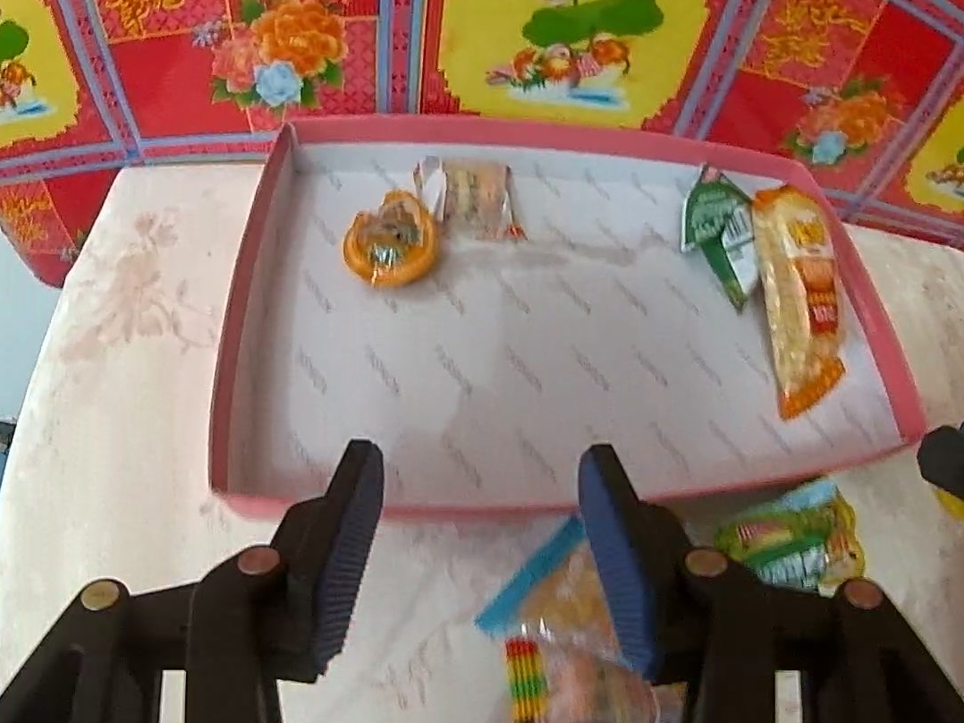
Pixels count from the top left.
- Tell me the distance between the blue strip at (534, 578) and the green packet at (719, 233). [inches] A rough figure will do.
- Somewhere around 7 in.
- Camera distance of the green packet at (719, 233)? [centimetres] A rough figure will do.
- I'd estimate 24 cm.
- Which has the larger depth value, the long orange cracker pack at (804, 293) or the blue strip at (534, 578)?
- The long orange cracker pack, by depth.
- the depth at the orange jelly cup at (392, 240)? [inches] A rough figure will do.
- The camera is 8 in from the orange jelly cup at (392, 240).
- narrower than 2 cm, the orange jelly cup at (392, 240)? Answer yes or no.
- no
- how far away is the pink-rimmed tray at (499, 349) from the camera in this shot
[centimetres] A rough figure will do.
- Around 21 cm.
